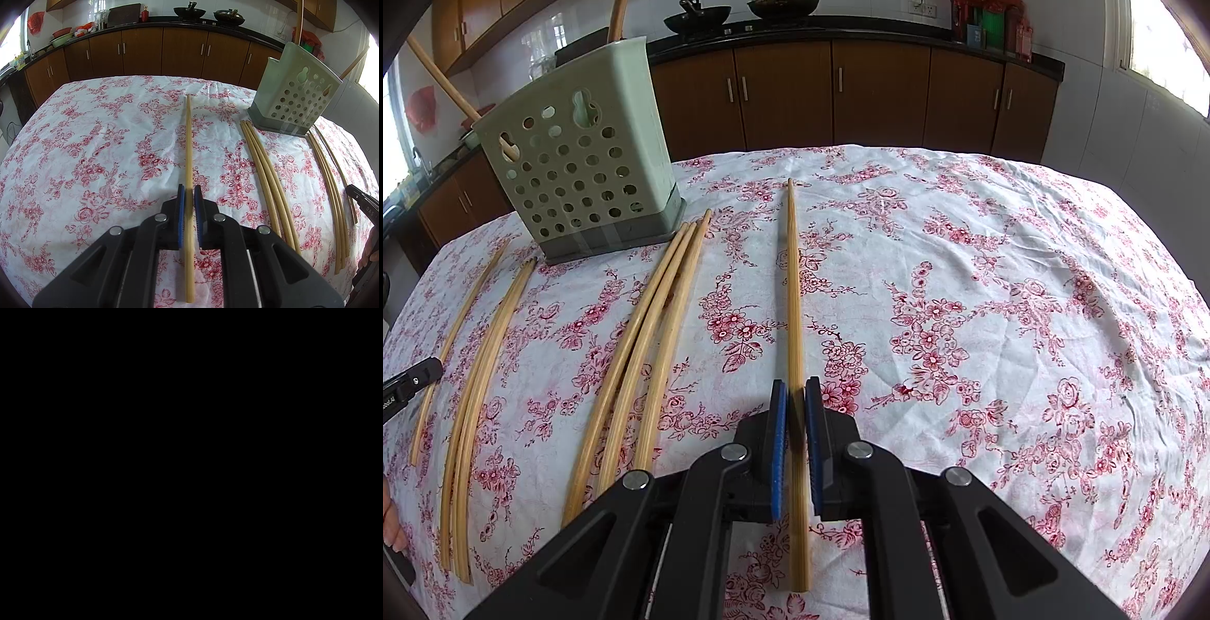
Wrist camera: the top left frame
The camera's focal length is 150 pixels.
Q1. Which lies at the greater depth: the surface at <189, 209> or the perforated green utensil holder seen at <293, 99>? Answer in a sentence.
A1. Between the surface at <189, 209> and the perforated green utensil holder seen at <293, 99>, the greater distance from the camera belongs to the perforated green utensil holder seen at <293, 99>.

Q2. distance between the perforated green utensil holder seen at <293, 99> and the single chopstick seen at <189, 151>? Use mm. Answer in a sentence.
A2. Taking depth into account, the perforated green utensil holder seen at <293, 99> and the single chopstick seen at <189, 151> are 170 millimeters apart.

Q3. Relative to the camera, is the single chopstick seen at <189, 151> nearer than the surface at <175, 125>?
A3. Yes.

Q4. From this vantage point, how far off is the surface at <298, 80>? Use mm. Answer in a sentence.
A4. The distance from the camera to the surface at <298, 80> is 131 millimeters.

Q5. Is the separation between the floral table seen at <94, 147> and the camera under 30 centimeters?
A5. Yes.

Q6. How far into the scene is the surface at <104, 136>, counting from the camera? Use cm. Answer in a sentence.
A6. Along the camera's viewing axis, the surface at <104, 136> is 16.0 centimeters out.

